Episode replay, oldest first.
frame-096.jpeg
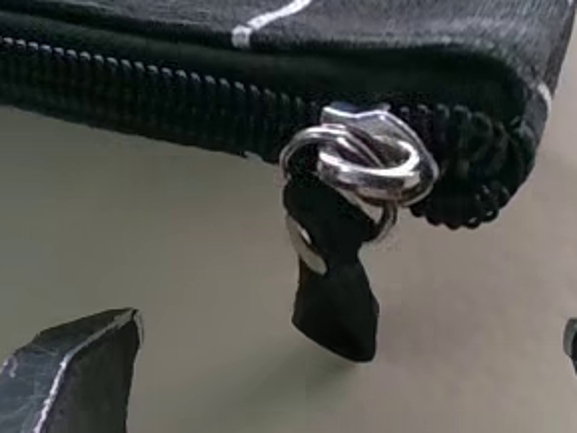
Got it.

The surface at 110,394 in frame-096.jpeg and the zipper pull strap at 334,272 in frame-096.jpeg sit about 3.0 centimetres from each other.
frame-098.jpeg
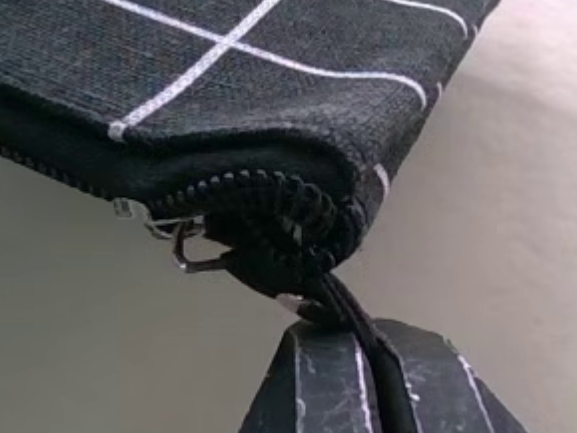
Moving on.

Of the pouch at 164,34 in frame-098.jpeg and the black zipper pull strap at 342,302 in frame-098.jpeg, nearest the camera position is the black zipper pull strap.
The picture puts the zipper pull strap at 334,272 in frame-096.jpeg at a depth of 9.6 centimetres.
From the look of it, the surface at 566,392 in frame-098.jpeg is 15.2 centimetres from the camera.
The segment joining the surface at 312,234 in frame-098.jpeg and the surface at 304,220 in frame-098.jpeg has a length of 0.2 centimetres.
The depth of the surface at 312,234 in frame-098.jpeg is 8.7 centimetres.
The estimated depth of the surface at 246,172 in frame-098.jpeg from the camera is 8.4 centimetres.
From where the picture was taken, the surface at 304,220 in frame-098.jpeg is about 8.6 centimetres away.
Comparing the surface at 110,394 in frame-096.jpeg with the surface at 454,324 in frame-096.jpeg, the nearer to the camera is the surface at 110,394 in frame-096.jpeg.
